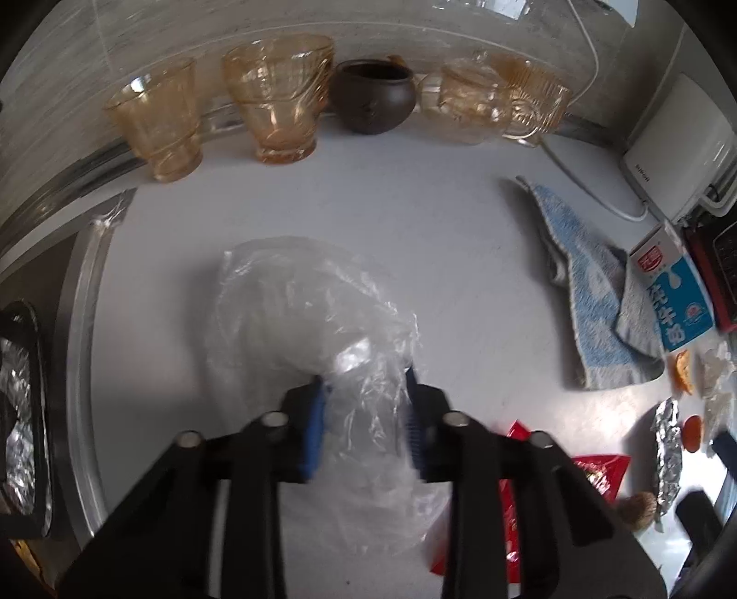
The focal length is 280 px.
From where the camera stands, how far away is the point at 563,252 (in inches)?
6.11

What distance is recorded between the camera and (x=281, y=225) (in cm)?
16.2

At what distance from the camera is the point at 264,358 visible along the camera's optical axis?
0.373 feet

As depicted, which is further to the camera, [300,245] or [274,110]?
[274,110]

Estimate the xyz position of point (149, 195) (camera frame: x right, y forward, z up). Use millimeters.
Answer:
(-174, 170, 86)

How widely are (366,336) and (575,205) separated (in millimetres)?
250

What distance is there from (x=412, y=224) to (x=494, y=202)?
0.075 metres

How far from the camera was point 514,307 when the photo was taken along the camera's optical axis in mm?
150

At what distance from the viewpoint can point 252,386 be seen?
11.4 cm

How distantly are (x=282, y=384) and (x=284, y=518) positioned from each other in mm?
61

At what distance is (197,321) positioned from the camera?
131 mm

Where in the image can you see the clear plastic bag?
(313, 314)

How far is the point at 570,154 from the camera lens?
25.4 cm

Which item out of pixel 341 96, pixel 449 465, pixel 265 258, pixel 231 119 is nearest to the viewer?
pixel 449 465

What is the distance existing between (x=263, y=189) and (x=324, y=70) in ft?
0.306

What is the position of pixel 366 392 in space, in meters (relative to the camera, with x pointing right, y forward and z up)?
(0.001, 0.098, -0.033)

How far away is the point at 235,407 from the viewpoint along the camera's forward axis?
11.3cm

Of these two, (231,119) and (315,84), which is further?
(231,119)
